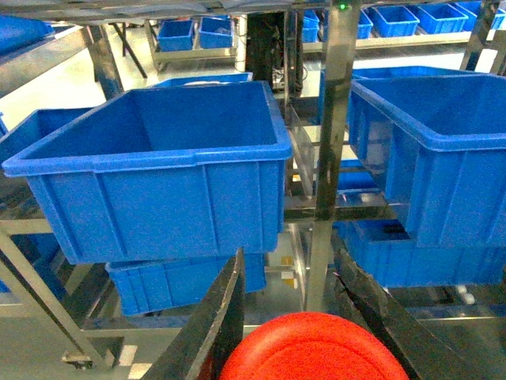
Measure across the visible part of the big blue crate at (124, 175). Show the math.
Real span ≈ 31.6 cm
Edges: (29, 182), (284, 165)
Span in the image = √((284 - 29)² + (182 - 165)²) = 256 px
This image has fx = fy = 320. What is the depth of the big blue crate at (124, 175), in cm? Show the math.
Depth = focal length × real span / span in the image = 320 × 31.6 / 256 = 39.5 cm
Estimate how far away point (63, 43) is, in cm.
91.4
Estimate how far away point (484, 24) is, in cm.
105.4
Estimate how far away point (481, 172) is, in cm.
39.3
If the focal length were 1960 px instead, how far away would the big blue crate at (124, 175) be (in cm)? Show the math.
Depth = focal length × real span / span in the image = 1960 × 31.6 / 256 = 241.9 cm
